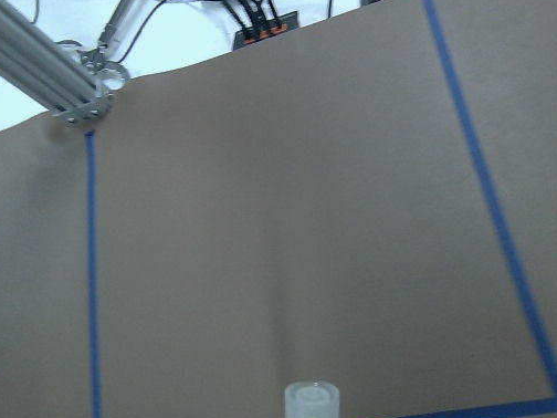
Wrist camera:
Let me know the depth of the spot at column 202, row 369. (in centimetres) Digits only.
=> 47.1
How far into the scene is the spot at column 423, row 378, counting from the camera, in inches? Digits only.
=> 15.4
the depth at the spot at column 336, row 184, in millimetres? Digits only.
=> 491
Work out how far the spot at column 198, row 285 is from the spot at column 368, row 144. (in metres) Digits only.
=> 0.218
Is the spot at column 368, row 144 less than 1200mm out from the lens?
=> yep
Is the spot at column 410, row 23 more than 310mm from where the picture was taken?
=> yep
